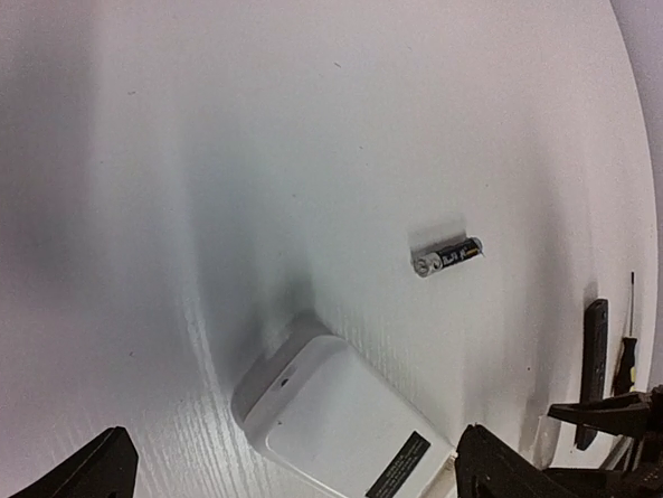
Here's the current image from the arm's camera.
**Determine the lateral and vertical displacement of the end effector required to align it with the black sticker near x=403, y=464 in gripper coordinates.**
Right: 4.9 cm / down: 6.2 cm

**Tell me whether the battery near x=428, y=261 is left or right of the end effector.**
Right

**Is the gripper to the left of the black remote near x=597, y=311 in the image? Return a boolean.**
True

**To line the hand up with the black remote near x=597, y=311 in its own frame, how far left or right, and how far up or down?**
Right: 26.2 cm / down: 6.2 cm

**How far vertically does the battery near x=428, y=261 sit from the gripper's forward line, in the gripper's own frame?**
Up: 1.6 cm

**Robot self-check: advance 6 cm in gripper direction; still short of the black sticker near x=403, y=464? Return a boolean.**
False

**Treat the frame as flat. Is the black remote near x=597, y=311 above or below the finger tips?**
Above

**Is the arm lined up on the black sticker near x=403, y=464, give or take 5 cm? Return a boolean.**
False

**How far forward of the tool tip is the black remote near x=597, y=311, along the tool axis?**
15.2 cm

